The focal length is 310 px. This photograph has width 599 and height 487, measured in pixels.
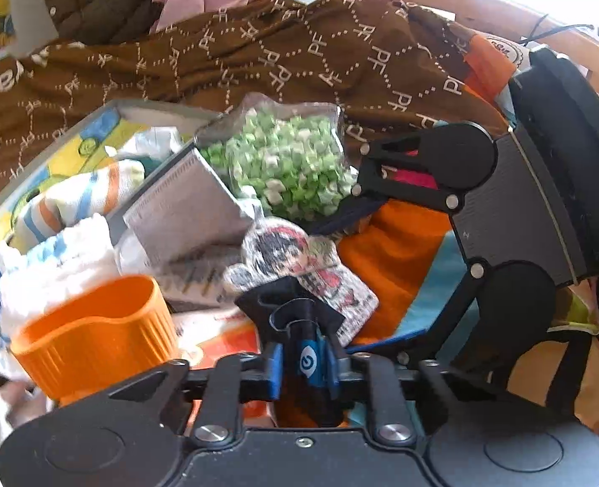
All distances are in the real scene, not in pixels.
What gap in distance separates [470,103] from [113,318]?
379mm

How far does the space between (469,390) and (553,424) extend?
0.097 ft

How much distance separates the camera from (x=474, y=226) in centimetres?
14.5

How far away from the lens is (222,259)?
0.723ft

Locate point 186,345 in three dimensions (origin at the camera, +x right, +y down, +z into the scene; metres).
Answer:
(-0.063, 0.056, 0.160)

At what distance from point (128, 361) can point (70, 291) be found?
8.7cm

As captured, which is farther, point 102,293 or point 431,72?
point 431,72

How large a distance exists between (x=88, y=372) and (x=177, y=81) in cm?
41.9

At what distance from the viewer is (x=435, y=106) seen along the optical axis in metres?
0.313

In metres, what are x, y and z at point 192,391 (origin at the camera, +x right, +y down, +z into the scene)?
(-0.032, 0.043, 0.082)

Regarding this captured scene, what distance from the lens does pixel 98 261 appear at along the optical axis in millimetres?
184

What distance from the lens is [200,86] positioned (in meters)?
0.394

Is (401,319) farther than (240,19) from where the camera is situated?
No

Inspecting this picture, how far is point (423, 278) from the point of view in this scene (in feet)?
0.739

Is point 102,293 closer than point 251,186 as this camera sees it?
Yes

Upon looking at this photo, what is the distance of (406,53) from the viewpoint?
32.2cm

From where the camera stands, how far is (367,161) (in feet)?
0.634
